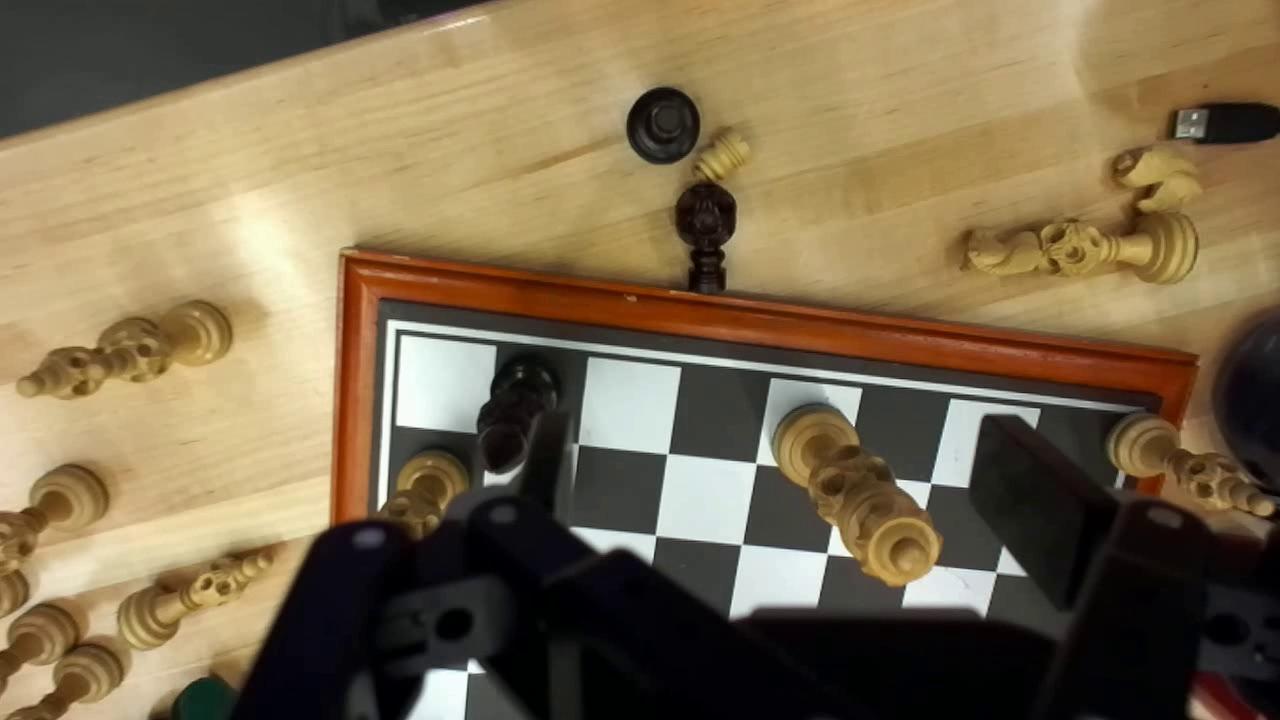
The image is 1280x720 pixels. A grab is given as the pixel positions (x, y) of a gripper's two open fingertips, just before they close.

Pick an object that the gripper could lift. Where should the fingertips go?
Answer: [[810, 549], [932, 470]]

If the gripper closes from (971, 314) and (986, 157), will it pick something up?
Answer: No

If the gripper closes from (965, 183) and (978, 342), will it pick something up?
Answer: No

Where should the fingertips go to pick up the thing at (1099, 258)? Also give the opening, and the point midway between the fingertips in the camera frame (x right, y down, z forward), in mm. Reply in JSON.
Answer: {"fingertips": [[1059, 297], [1077, 194]], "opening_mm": 44, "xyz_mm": [185, -49, 318]}

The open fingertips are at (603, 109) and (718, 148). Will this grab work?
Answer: No

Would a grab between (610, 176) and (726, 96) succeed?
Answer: Yes

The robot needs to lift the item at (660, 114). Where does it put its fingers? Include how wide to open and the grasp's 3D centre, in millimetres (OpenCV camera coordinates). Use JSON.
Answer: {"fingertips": [[603, 159], [723, 100]], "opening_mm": 56, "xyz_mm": [9, -97, 309]}

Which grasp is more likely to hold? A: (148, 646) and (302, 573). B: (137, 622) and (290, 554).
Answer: B

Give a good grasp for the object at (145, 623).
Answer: [[189, 546], [227, 615]]

